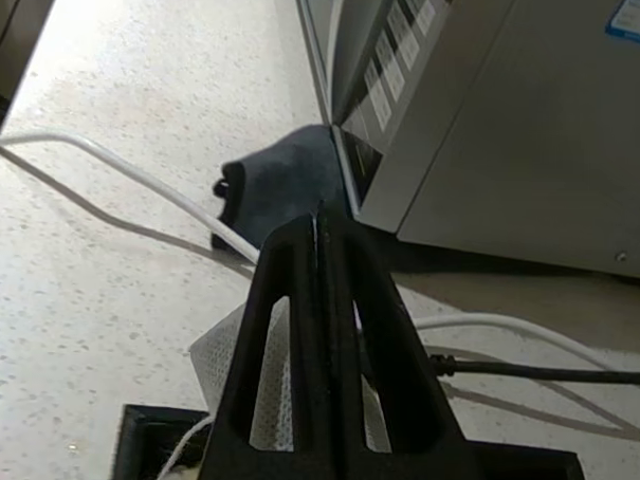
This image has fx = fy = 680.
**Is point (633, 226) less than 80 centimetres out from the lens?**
yes

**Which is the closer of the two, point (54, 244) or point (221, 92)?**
point (54, 244)

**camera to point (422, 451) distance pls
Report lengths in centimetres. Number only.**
8.3

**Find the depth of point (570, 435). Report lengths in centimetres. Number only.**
37.8

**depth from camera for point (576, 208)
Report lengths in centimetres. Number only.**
40.7

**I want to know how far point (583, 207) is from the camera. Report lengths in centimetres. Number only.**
40.8

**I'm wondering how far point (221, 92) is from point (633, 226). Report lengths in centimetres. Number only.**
30.4

